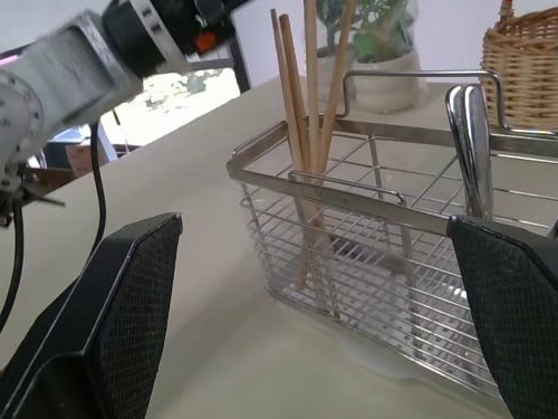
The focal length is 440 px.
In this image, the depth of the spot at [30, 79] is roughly 23.5 cm.
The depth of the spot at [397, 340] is 28.7 cm.
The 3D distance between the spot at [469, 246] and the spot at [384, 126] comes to 19.3 cm.
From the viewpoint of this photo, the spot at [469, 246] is 9.3 cm away.
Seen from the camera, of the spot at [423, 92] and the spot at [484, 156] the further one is the spot at [423, 92].
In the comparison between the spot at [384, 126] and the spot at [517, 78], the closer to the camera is the spot at [384, 126].
